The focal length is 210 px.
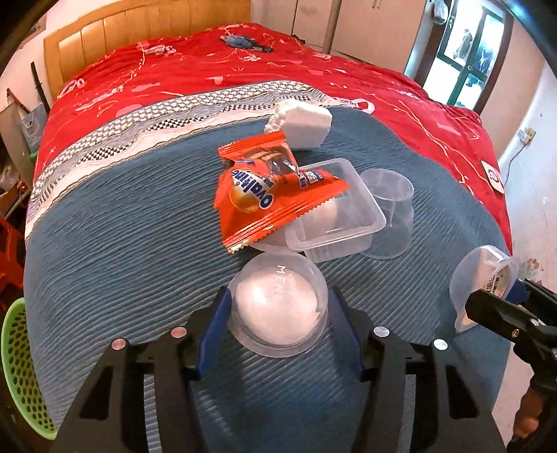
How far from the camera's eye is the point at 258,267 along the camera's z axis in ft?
0.404

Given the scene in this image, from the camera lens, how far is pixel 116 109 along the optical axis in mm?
301

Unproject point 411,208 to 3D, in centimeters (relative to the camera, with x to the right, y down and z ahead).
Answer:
(9.9, -2.1, 13.7)

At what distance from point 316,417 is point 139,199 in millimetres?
231

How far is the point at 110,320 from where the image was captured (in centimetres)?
10.9

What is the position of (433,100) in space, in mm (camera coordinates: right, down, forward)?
(839, -731, 744)

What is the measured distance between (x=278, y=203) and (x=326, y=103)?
371mm

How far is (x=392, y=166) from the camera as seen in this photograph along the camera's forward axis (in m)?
0.254

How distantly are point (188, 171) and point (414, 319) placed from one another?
24.5 cm

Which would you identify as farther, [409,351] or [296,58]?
[296,58]

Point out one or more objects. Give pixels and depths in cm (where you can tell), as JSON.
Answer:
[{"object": "white foam block", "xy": [302, 125], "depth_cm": 18.4}, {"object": "blue ribbed blanket", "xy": [121, 251], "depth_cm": 14.2}, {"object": "green perforated plastic basket", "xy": [17, 365]}, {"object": "small clear domed cup", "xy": [278, 309]}, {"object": "clear rectangular tray", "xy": [344, 216]}, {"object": "orange Ovaltine wrapper", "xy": [265, 199], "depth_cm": 12.2}]

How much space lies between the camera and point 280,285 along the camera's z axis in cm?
11.8

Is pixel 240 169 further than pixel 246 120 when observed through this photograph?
No

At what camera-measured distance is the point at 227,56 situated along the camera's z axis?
0.706 meters

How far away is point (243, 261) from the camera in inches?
6.02

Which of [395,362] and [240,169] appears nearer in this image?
[395,362]

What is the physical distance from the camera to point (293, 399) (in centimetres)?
10.0

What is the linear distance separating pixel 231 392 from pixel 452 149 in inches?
24.08
